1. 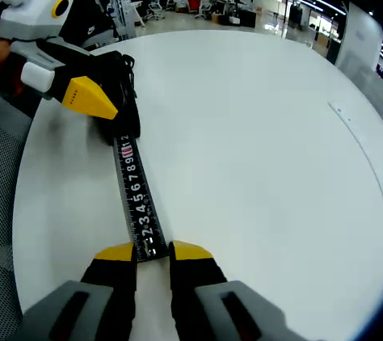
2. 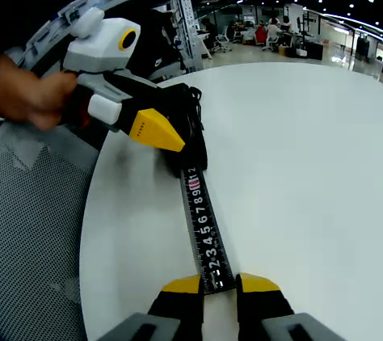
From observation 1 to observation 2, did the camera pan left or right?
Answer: left
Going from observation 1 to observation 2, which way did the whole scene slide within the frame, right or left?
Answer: right
